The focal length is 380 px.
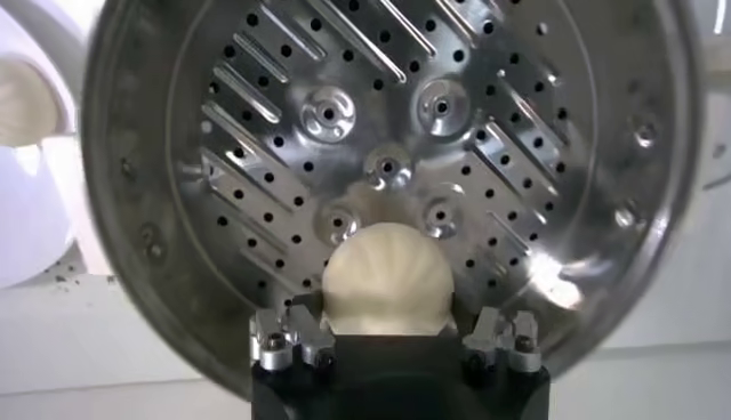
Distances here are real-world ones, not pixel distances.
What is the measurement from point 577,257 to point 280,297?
21.1 cm

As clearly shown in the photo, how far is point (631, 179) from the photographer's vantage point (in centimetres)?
22.2

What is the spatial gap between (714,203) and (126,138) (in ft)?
1.925

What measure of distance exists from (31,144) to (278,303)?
1.015 feet

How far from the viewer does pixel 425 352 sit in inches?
6.10

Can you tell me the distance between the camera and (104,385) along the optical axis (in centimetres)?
47.3

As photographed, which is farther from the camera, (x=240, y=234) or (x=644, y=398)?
(x=644, y=398)

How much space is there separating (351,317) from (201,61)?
0.177 meters

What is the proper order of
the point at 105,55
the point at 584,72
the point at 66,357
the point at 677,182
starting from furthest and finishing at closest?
the point at 66,357 > the point at 584,72 > the point at 677,182 > the point at 105,55

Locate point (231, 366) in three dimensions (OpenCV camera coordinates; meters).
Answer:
(-0.080, 0.090, 0.215)

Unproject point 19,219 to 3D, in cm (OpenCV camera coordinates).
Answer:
(-36.8, 0.8, 39.1)

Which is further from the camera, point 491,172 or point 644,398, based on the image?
point 644,398

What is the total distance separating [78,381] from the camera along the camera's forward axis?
47.0 centimetres

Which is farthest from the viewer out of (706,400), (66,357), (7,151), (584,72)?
(66,357)

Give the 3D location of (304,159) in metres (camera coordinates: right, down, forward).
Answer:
(-0.043, -0.035, 0.247)

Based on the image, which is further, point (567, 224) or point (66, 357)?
point (66, 357)

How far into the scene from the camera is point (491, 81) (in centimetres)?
23.5

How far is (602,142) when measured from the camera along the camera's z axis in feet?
0.789

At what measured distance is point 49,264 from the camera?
0.397 metres

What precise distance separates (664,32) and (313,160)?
0.640 feet

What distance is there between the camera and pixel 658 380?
17.41 inches

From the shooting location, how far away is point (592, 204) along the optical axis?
0.825 ft

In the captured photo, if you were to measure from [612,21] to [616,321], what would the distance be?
0.167m
